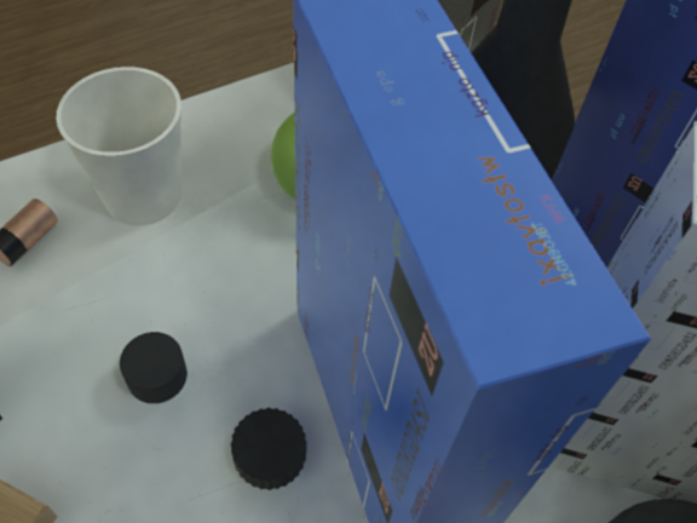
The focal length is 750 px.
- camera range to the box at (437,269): 0.248 m
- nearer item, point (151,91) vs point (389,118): point (389,118)
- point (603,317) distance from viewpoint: 0.241 m
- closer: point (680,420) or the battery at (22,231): point (680,420)
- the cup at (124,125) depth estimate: 0.586 m
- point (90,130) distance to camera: 0.565 m
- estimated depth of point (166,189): 0.567 m
